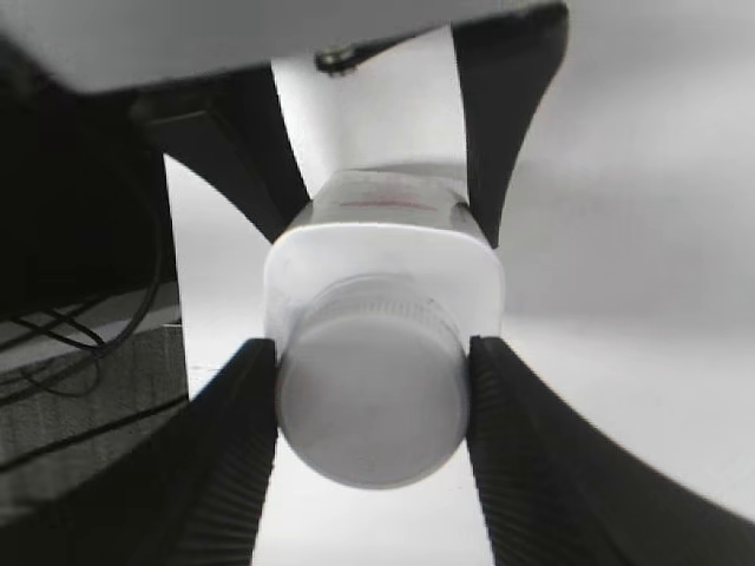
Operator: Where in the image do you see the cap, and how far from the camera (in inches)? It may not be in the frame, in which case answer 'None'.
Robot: [372, 402], 4.3 inches
